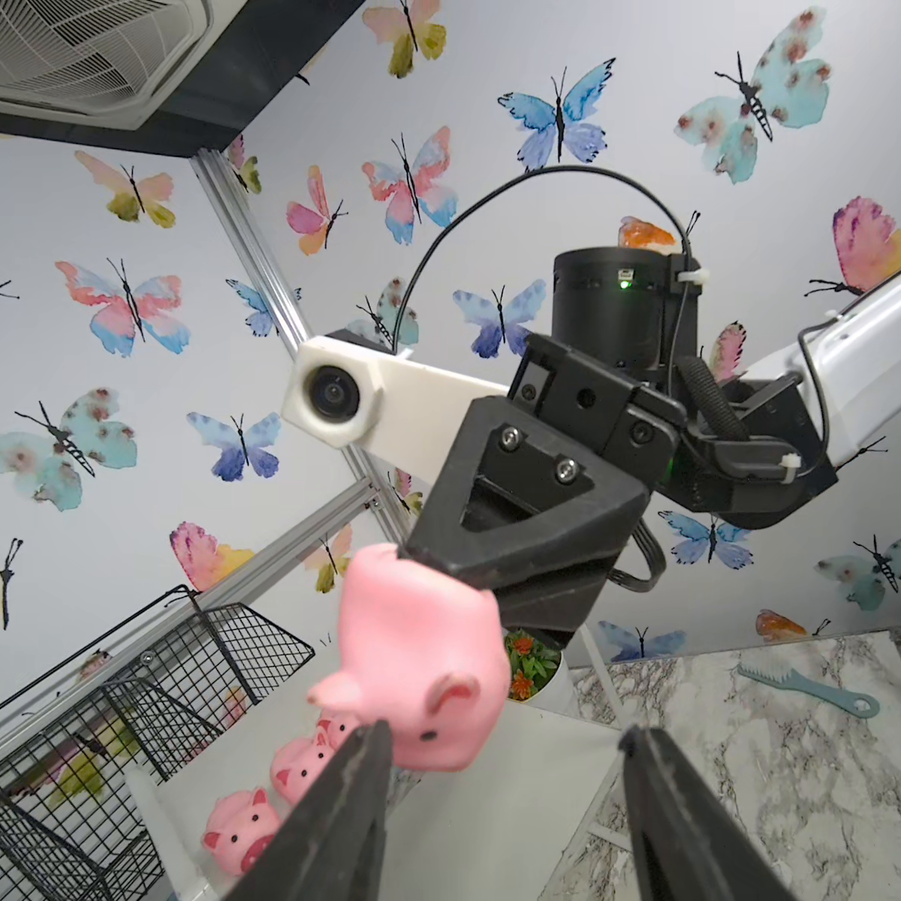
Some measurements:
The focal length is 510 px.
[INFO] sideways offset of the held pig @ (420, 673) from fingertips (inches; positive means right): -0.6
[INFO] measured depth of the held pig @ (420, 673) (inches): 3.6
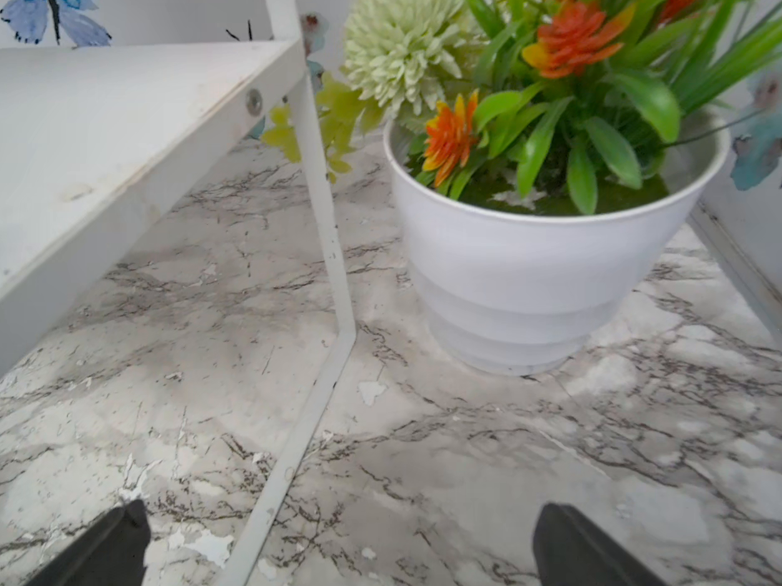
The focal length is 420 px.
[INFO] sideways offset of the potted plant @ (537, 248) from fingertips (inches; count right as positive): 2.8
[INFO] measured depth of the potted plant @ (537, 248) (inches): 5.8
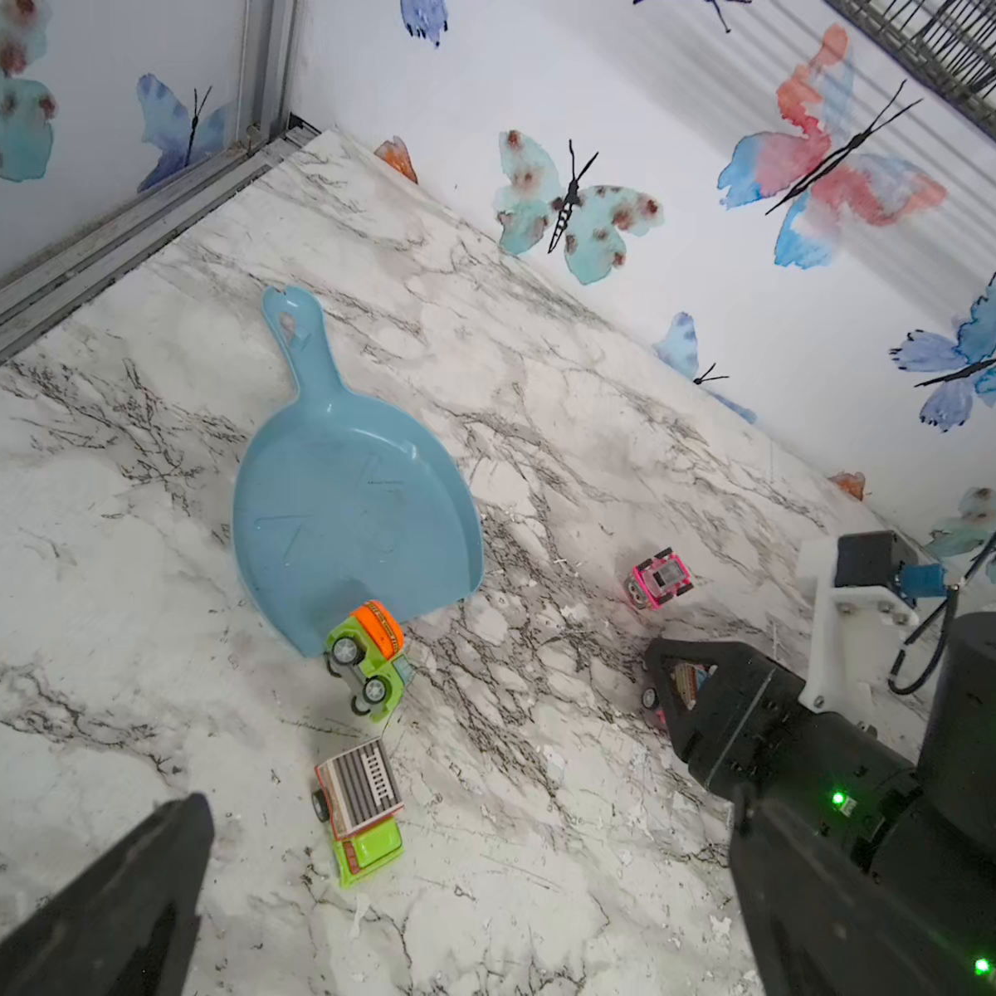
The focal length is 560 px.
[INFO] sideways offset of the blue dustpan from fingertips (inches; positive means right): -2.6
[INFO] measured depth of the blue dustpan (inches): 13.0
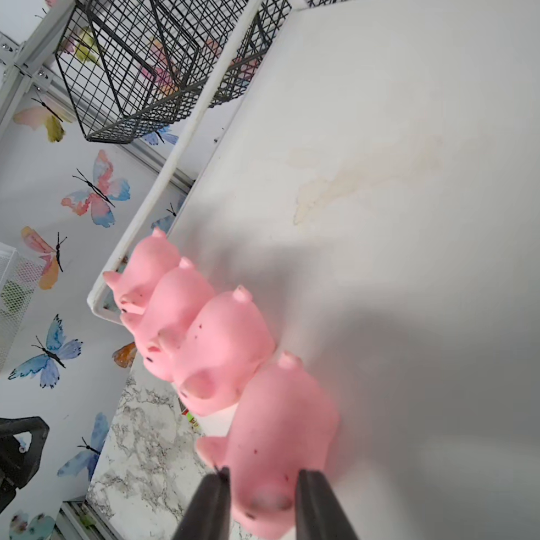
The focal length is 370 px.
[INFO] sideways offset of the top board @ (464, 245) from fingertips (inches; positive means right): 2.4
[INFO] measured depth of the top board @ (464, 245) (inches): 4.3
